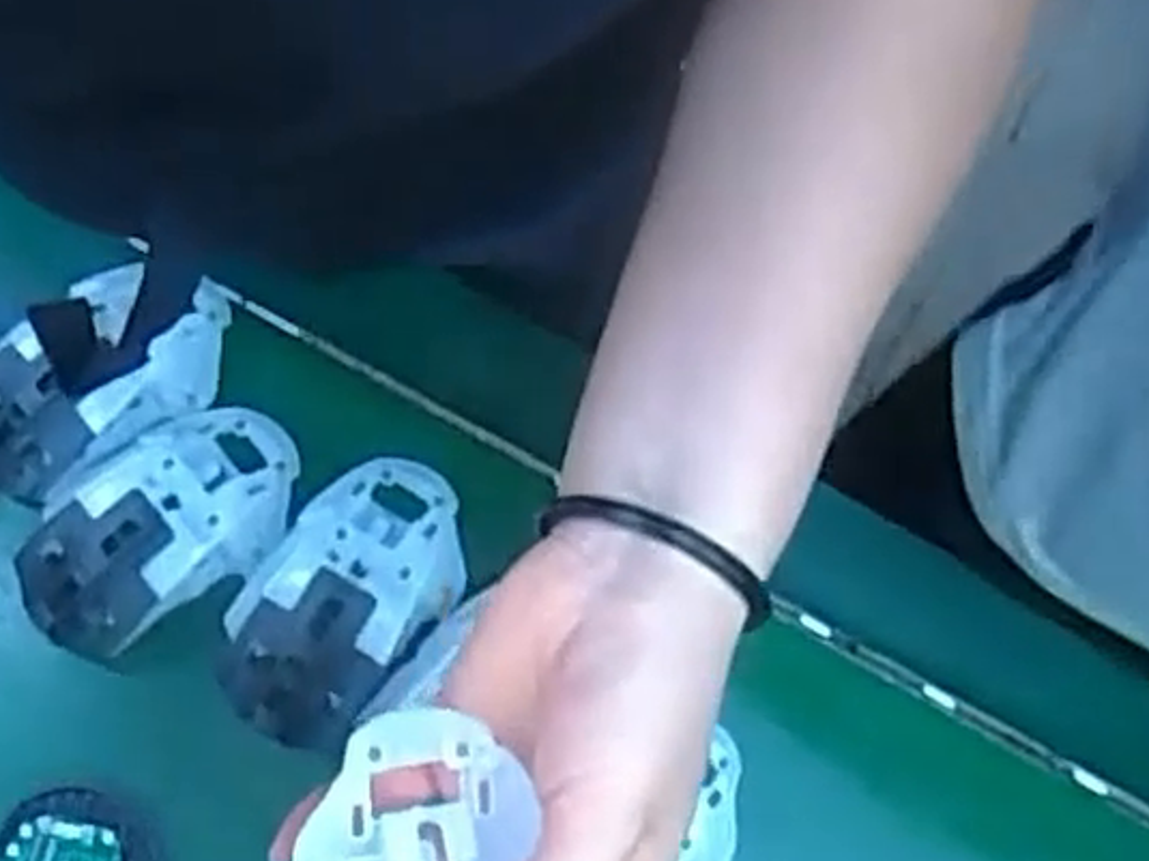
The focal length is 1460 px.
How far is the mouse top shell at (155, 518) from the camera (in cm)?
55.8
